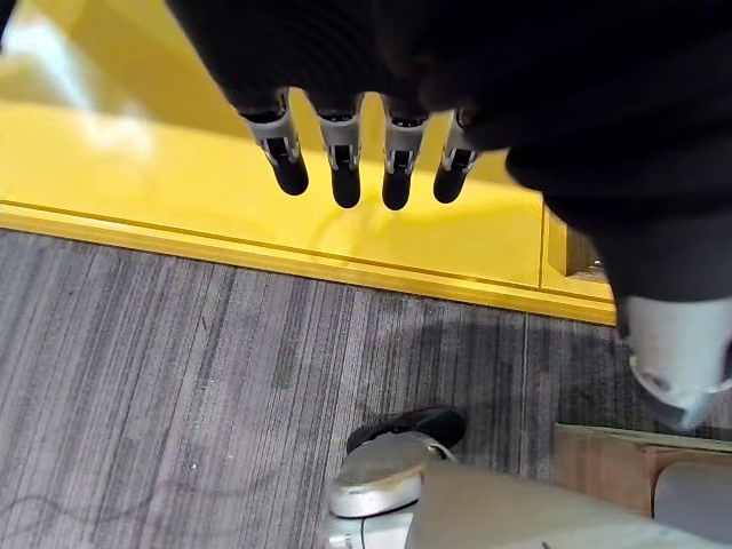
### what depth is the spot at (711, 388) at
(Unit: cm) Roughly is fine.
7 centimeters

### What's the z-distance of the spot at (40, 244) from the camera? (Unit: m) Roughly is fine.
0.57 meters

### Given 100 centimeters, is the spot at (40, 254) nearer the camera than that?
yes

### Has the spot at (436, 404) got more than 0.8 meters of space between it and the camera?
no

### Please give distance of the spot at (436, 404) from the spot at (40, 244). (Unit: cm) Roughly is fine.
69 centimeters

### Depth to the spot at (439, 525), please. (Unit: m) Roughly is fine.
0.16 meters

